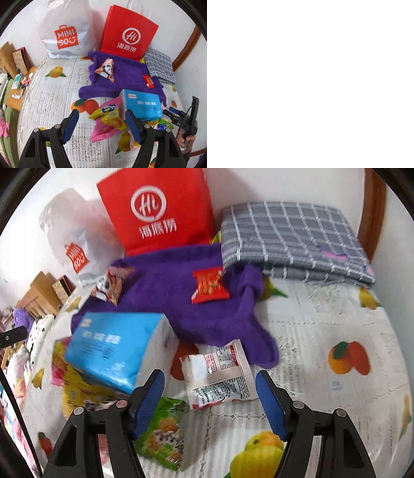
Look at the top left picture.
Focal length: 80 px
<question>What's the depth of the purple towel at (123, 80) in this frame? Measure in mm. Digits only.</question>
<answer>316</answer>
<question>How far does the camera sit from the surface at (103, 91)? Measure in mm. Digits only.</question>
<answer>233</answer>
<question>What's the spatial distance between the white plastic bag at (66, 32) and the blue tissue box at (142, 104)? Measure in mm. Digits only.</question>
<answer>355</answer>
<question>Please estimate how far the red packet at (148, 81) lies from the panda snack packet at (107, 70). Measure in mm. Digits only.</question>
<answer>212</answer>
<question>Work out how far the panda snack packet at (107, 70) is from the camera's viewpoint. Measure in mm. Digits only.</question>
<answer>264</answer>
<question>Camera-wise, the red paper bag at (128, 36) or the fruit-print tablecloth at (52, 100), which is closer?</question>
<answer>fruit-print tablecloth</answer>
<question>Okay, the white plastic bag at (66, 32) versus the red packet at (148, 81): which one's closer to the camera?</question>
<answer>white plastic bag</answer>
